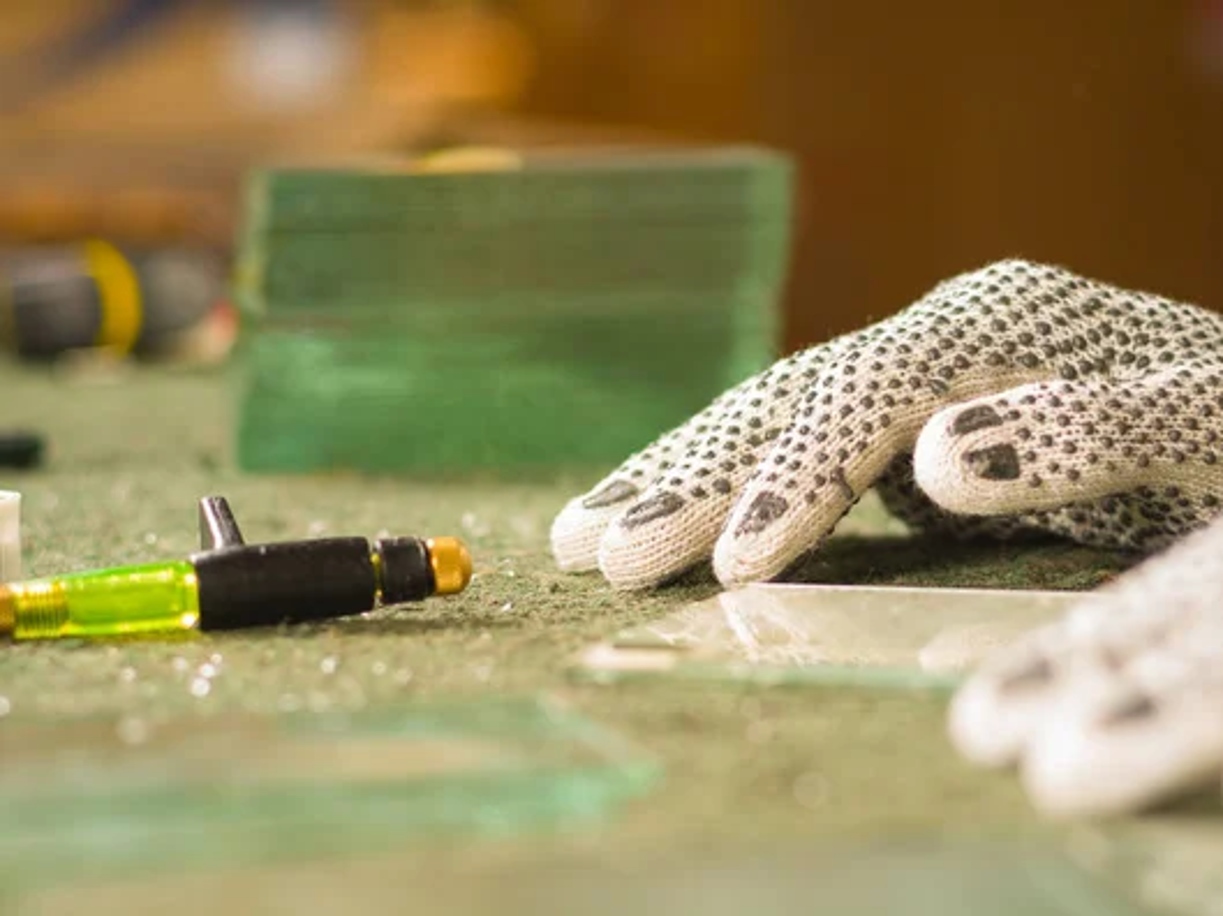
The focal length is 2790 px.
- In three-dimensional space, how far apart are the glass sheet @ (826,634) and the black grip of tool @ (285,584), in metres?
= 0.127
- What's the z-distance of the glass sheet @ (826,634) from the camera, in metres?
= 0.637
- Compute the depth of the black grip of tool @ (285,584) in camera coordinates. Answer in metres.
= 0.652
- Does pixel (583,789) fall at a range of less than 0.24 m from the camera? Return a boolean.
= false
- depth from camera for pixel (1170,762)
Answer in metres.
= 0.505
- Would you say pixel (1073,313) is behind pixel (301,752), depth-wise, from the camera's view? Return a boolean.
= true
